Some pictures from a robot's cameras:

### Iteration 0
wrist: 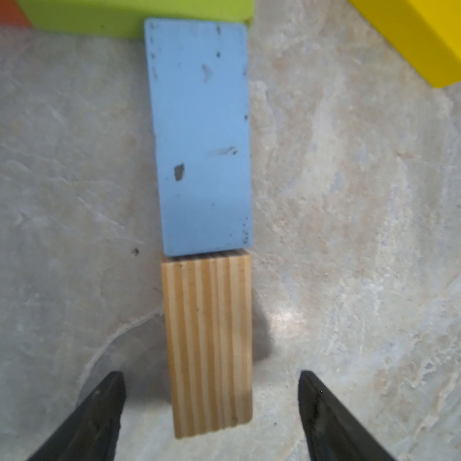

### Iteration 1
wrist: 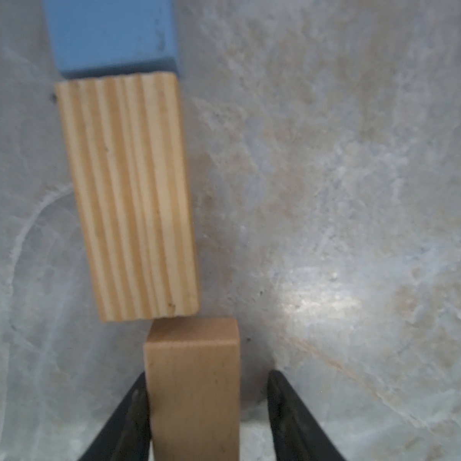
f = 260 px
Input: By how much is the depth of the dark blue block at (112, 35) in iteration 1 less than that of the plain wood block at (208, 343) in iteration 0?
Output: 27 mm
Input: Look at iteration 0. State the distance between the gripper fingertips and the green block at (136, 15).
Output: 109 mm
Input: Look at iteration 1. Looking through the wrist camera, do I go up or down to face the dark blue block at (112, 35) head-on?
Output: up
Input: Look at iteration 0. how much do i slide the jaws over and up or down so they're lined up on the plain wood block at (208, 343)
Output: 1 mm left / 20 mm up
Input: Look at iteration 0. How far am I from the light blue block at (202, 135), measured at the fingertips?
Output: 80 mm
